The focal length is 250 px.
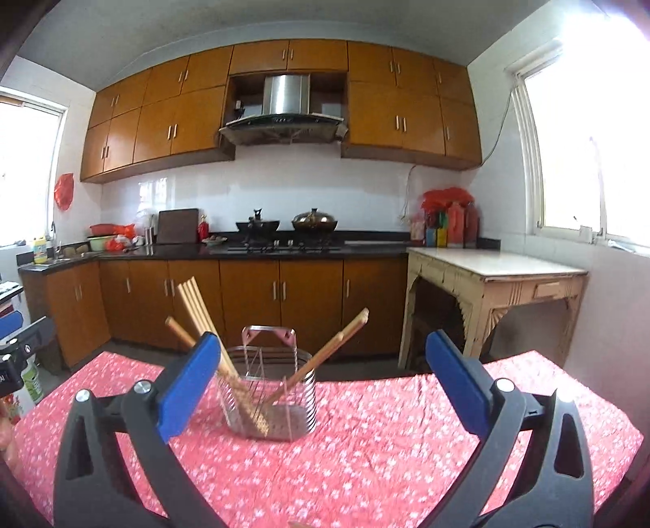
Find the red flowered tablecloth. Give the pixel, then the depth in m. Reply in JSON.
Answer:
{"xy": [386, 438], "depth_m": 0.312}

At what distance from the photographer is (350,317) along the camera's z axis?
150.4 centimetres

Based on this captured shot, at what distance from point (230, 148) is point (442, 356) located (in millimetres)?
2017

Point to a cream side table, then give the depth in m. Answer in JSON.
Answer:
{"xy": [495, 280], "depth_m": 0.665}

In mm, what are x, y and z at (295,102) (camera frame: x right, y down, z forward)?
(-202, -1149, 1485)

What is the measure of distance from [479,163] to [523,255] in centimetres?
82.8

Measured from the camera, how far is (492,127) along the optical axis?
1.356 metres

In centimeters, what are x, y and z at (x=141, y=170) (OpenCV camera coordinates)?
(-160.2, -82.7, 164.2)

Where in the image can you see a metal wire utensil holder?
(270, 400)

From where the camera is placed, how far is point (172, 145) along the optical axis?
1420mm

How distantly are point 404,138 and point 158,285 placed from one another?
1951mm

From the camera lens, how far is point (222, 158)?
172.5 cm

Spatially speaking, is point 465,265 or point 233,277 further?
point 233,277

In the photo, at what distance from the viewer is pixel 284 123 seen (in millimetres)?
1408

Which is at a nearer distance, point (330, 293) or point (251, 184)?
point (330, 293)

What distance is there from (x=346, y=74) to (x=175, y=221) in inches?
70.31

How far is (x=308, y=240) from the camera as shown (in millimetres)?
1675

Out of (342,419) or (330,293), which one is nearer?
(342,419)

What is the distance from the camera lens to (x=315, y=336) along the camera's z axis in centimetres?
151.8

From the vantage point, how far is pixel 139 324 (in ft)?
4.712
